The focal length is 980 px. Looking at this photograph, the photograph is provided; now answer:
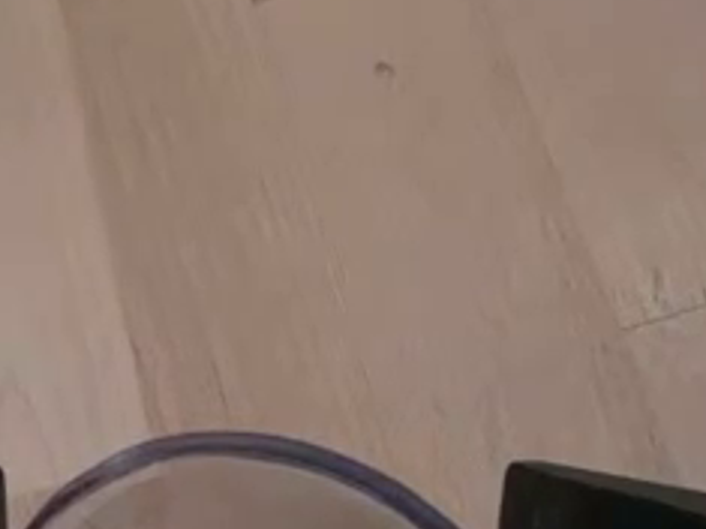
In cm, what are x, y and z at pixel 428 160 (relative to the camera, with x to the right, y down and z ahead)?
(1.5, -2.1, 21.4)

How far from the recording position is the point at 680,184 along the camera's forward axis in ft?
0.668

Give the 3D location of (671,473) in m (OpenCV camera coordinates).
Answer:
(0.056, 0.038, 0.185)

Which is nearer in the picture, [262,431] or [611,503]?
[611,503]

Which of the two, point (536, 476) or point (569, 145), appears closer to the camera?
point (536, 476)

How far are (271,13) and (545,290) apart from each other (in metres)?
0.091

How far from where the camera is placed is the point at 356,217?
212mm

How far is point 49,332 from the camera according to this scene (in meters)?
0.214

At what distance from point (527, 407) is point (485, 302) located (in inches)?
0.89

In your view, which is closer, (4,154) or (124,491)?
(124,491)

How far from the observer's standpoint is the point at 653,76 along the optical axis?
21.2 centimetres

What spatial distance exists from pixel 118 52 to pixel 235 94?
0.111 feet

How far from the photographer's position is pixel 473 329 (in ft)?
0.655

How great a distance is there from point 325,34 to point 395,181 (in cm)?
4.1

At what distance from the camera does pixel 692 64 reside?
212 mm

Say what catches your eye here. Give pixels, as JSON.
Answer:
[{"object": "clear tray", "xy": [241, 485]}]

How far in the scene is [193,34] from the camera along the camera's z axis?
0.771 feet

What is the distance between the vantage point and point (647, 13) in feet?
0.714
